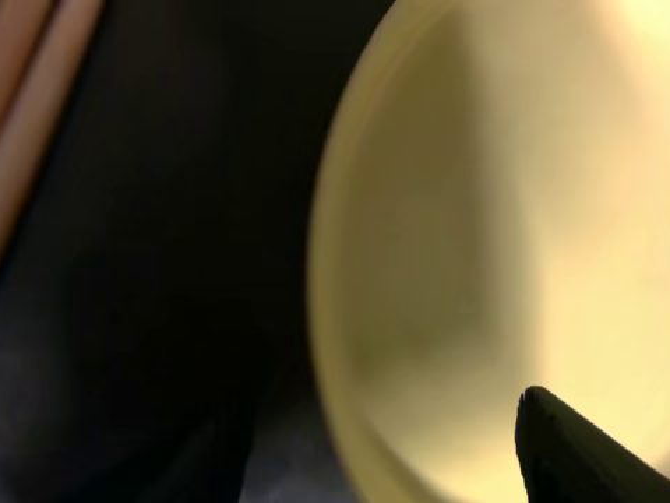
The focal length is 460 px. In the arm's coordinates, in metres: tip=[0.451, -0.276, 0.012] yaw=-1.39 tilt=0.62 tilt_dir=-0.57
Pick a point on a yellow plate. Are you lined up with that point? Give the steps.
Yellow plate: pixel (564, 217)
Spot straight below the gripper: (346, 392)
Error right in the image ≈ 0.068 m
Error up in the image ≈ 0.044 m
Image right, in the arm's axes = (cos(yaw), sin(yaw)) = (cos(-1.39), sin(-1.39)) = (0.180, -0.984)
Image up, in the arm's axes = (-sin(yaw), cos(yaw)) = (0.984, 0.180)
Move = error right × image right + error up × image up = 0.068 × (0.180, -0.984) + 0.044 × (0.984, 0.180) = (0.056, -0.059) m
Goal = tip + move = (0.451, -0.276) + (0.056, -0.059) = (0.507, -0.335) m
Length of the move = √(0.056² + (-0.059)²) = 0.081 m
Lined up (within 0.02 m)? 0.081 ≥ 0.02, so no
